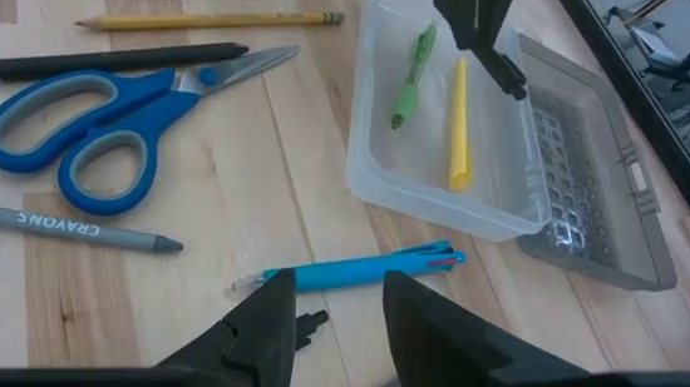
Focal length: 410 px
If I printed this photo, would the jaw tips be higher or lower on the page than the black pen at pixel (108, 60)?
lower
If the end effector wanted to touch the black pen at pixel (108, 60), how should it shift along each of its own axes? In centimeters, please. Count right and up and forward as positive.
[-11.5, 5.7, 13.6]
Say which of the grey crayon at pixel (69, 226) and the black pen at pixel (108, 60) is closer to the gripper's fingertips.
grey crayon
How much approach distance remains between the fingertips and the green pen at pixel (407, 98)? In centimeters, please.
20.8
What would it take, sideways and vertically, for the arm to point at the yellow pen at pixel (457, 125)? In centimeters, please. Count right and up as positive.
[10.3, 1.3]
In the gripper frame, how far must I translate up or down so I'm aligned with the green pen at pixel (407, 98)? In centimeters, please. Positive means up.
3.2
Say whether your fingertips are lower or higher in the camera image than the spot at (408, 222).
lower
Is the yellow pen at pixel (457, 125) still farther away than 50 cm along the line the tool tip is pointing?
no
